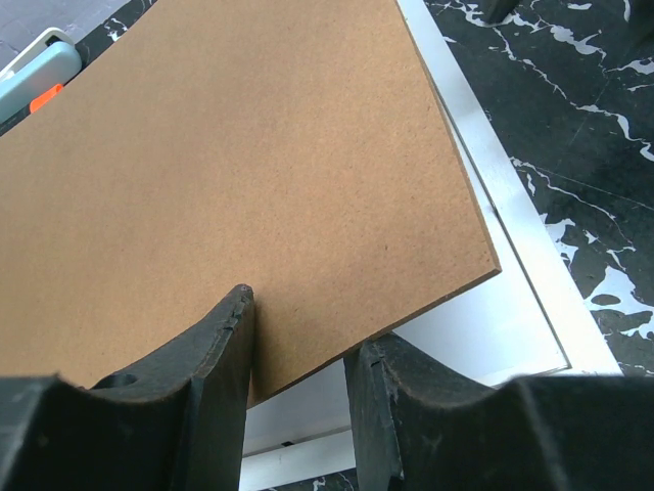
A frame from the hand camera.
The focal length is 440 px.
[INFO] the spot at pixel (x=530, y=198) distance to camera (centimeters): 21.7
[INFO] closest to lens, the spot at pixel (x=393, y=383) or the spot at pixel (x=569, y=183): spot at pixel (x=393, y=383)
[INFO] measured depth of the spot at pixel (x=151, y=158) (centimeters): 23.6
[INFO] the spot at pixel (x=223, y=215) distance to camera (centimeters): 18.2
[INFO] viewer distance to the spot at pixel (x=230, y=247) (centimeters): 17.3
